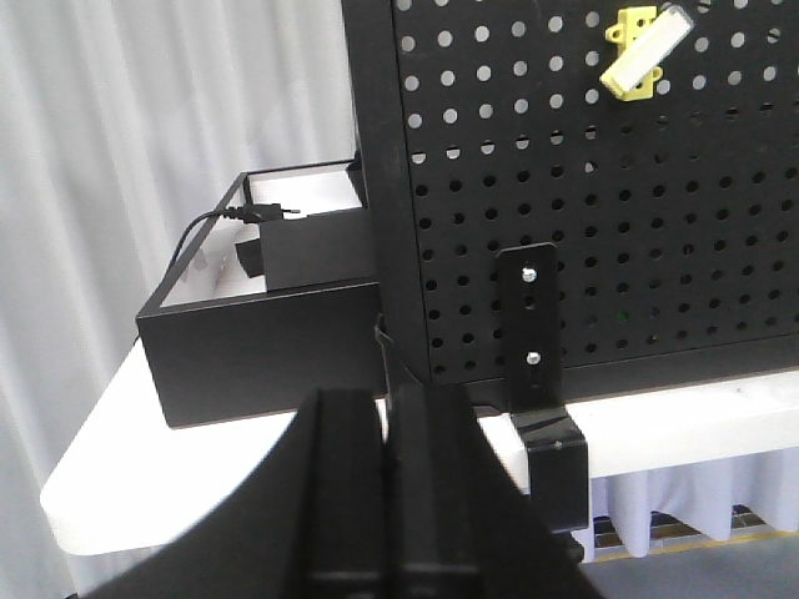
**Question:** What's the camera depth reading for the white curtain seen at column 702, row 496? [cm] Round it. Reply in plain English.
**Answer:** The white curtain seen at column 702, row 496 sits about 124 cm away.

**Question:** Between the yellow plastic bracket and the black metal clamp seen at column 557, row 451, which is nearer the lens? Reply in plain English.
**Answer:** It looks like the yellow plastic bracket is nearer.

